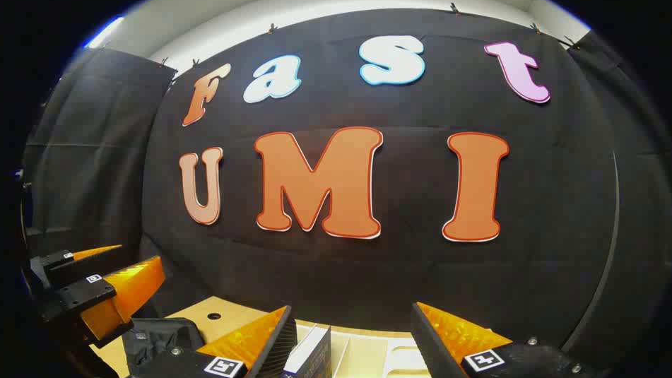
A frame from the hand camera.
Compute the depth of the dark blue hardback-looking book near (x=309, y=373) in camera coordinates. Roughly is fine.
About 22 centimeters from the camera.
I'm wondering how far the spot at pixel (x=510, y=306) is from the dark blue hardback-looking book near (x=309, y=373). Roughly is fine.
Around 57 centimeters.
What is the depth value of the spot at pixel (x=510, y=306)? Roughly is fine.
Its depth is about 41 centimeters.
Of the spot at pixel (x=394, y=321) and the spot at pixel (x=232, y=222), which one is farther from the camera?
That would be the spot at pixel (x=232, y=222).
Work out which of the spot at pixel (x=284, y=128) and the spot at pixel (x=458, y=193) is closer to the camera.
The nearer one is the spot at pixel (x=458, y=193).
